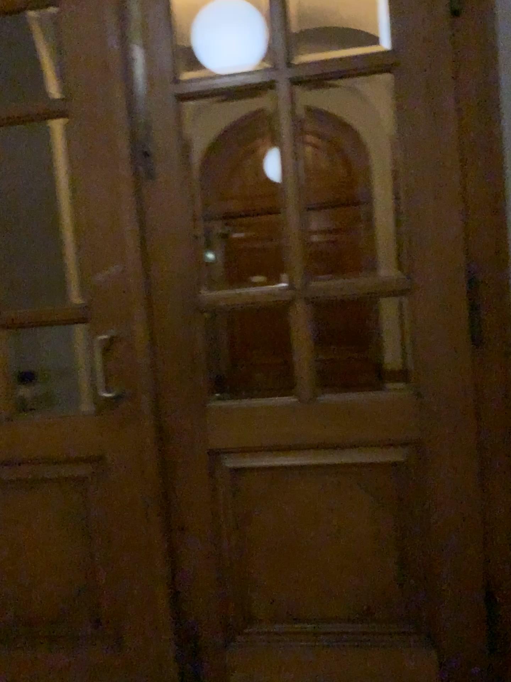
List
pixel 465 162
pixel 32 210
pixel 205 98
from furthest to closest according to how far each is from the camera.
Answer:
pixel 32 210 > pixel 205 98 > pixel 465 162

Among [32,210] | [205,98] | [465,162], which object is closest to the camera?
[465,162]

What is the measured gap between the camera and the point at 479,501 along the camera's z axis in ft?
6.03

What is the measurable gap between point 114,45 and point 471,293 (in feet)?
4.64

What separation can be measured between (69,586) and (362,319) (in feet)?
4.61

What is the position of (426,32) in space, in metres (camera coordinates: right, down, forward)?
(0.53, -0.93, 1.75)

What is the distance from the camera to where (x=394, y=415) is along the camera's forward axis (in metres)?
1.85

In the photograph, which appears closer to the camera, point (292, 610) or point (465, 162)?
point (465, 162)

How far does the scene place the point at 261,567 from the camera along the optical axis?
77.4 inches

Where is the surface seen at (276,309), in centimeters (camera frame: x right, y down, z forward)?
(8, -8, 193)

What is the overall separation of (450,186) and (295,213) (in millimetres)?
490

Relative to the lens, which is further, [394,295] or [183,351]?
[183,351]

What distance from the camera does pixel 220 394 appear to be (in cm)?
200

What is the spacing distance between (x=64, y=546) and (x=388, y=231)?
5.16 feet

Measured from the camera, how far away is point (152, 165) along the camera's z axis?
1.88 meters

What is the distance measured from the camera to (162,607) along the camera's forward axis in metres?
1.98

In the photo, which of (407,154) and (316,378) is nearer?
(407,154)

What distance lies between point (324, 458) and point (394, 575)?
445mm

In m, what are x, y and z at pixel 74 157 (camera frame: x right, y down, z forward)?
(-0.60, -0.59, 1.90)

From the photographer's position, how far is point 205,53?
6.11ft

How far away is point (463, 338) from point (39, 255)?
149cm

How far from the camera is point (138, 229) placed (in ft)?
6.36

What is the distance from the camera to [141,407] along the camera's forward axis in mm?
1985
